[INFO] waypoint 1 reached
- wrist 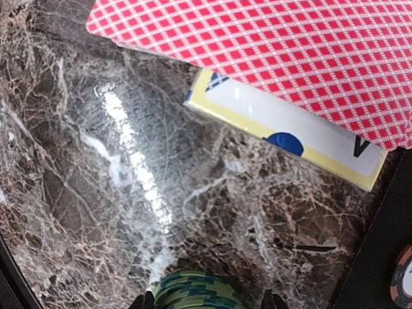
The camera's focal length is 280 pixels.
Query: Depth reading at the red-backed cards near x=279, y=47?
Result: 5.9 centimetres.
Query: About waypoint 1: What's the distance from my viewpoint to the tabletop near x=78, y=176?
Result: 10.6 centimetres.
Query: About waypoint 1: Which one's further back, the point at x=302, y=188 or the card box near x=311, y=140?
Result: The point at x=302, y=188.
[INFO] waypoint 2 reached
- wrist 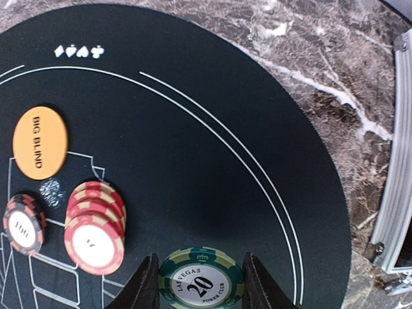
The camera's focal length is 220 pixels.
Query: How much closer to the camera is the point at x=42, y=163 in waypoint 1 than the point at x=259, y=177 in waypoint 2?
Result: 2.2 centimetres.
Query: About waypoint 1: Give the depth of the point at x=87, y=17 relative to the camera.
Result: 9.9 centimetres.
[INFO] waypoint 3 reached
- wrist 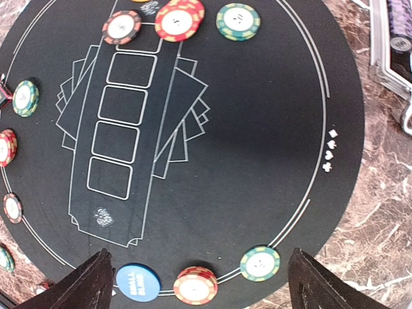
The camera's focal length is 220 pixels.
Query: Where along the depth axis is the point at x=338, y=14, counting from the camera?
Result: 18.1 centimetres.
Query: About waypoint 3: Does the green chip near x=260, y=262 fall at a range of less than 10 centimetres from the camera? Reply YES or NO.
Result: NO.
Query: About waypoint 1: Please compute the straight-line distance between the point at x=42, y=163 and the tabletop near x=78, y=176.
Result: 2.0 centimetres.
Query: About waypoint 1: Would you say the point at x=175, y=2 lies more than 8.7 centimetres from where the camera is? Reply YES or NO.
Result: NO.
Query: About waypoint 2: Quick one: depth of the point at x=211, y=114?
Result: 12.8 centimetres.
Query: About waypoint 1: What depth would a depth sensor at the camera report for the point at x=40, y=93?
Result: 10.5 centimetres.
